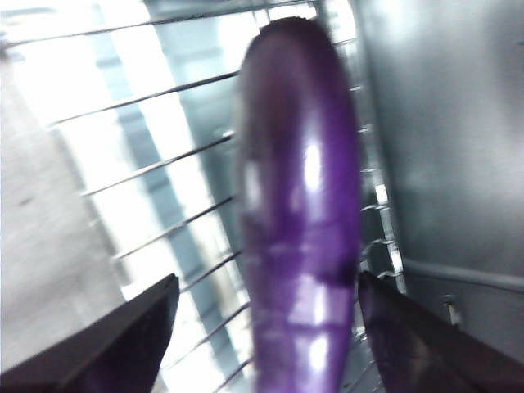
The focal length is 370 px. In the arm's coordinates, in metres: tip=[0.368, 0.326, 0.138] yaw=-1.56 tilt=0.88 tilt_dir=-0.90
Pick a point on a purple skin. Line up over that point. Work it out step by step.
Purple skin: at (298, 222)
Going straight down, the gripper lands at: (271, 284)
Offset right in the image ≈ -0.007 m (measured parallel to the ground, though from here the point appears right of the landing spot)
Offset up in the image ≈ 0.020 m
Image right, in the arm's axes = (cos(yaw), sin(yaw)) = (cos(-1.56), sin(-1.56)) = (0.011, -1.000)
Image up, in the arm's axes = (-sin(yaw), cos(yaw)) = (1.000, 0.011)
Move = offset right × image right + offset up × image up = -0.007 × (0.011, -1.000) + 0.020 × (1.000, 0.011) = (0.020, 0.007) m
Target = tip + move = (0.368, 0.326) + (0.020, 0.007) = (0.388, 0.333) m
Distance to move = √(0.020² + 0.007²) = 0.021 m
Lined up before moving (within 0.02 m)? 0.021 ≥ 0.02, so no
